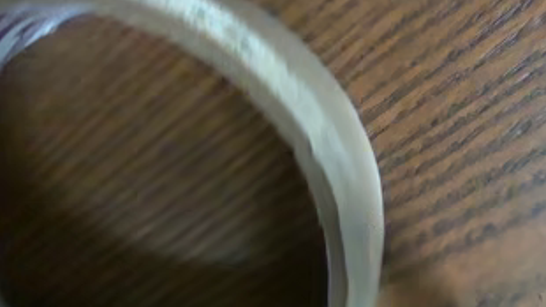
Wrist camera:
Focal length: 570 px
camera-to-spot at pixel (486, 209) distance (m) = 0.102
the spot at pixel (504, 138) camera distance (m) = 0.099
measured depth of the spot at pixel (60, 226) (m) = 0.121
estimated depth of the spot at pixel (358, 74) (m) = 0.102
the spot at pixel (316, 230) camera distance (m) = 0.109
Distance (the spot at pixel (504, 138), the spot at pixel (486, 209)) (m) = 0.014
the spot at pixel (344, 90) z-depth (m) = 0.104
